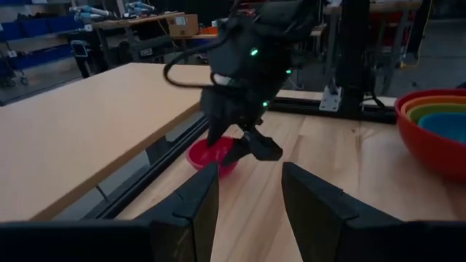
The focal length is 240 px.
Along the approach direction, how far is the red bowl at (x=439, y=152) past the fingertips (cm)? 24.8
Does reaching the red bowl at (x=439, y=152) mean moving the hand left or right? right
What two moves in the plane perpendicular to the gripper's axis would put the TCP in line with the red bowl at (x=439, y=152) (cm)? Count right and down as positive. [32.0, 10.2]
